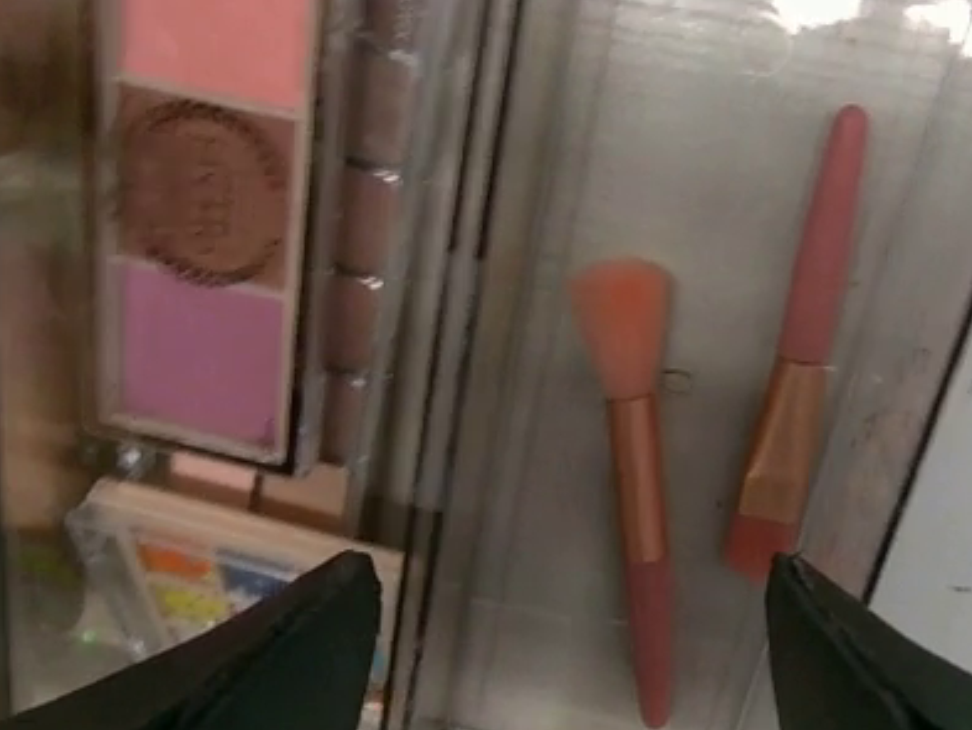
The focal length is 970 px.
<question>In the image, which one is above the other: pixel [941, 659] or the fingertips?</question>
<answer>The fingertips.</answer>
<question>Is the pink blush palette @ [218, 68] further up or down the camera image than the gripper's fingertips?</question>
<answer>Up.</answer>
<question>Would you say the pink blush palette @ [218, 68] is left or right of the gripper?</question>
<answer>Left.</answer>
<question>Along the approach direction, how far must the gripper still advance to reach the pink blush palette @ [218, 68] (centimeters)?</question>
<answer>About 7.5 cm.</answer>
